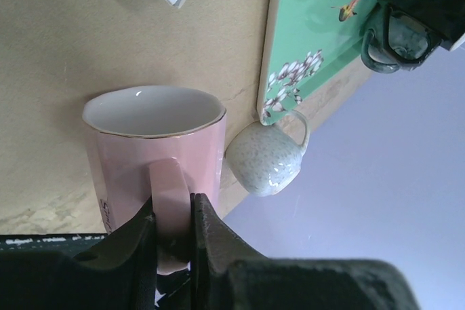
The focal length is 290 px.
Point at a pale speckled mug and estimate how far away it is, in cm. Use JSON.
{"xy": [263, 157], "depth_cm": 37.7}
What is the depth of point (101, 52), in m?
0.175
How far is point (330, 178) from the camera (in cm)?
70.9
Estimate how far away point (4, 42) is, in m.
0.137
